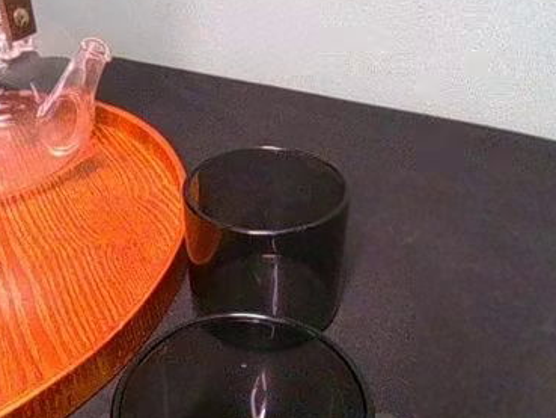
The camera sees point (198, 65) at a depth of 51.1 centimetres.
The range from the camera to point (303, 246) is 21.9 centimetres.
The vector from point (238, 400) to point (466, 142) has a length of 26.4 centimetres.
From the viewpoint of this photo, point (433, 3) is 40.4 centimetres away.
